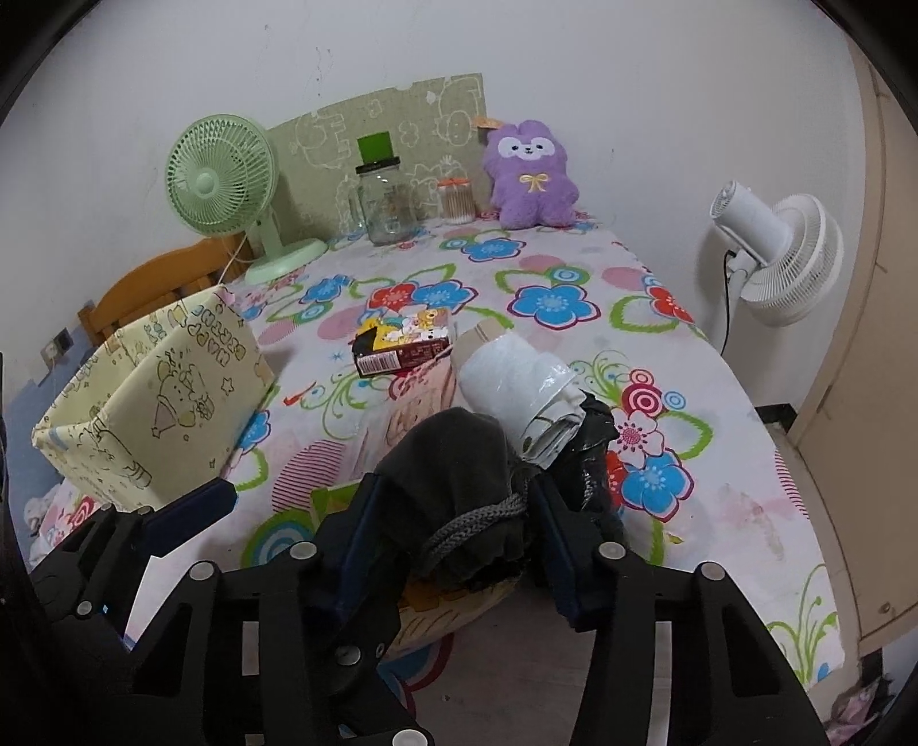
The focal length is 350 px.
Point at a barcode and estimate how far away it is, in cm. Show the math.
Location: (384, 361)
Edges: (357, 367), (398, 359)
Span in the image = sqrt((398 - 357)^2 + (367 - 359)^2) = 42 px
True span: about 3.1 cm
Depth = focal length * true span / span in the image = 350 * 3.1 / 42 = 25.8 cm
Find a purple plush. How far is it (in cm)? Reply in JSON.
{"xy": [524, 162], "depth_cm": 44.6}
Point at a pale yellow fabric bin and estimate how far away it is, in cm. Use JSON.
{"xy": [154, 412], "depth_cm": 14.6}
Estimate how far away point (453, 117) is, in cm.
49.1
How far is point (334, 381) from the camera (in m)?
0.26
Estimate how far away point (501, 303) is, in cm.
31.1
